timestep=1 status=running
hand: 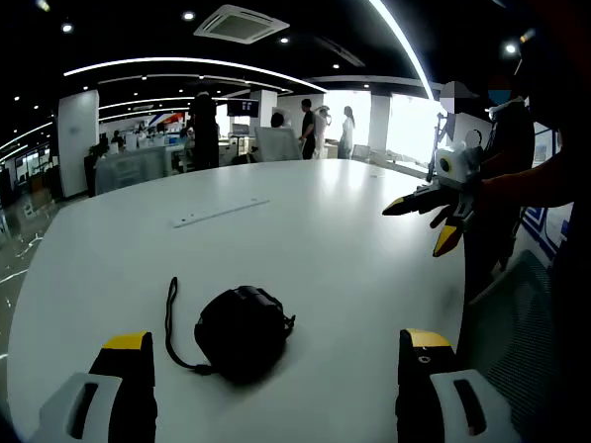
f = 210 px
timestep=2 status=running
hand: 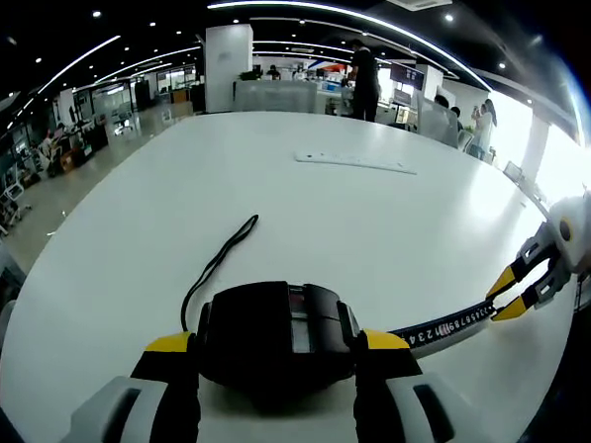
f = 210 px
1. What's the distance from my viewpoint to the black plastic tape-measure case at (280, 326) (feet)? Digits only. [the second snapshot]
0.2
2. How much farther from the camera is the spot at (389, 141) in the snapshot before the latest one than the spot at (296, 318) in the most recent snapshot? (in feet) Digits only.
15.4
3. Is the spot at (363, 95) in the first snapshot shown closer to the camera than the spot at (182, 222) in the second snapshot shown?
no
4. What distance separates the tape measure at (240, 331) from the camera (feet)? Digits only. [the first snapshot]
0.5
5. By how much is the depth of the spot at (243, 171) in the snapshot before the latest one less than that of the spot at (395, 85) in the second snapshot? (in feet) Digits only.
8.6
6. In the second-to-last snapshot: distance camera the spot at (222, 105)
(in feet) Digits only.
17.2
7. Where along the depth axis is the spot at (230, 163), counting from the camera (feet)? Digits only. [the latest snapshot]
1.2
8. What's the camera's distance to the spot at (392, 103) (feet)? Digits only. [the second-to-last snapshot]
14.7
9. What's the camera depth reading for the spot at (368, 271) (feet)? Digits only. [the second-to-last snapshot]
1.1
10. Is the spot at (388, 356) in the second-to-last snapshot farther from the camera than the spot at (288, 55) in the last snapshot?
no
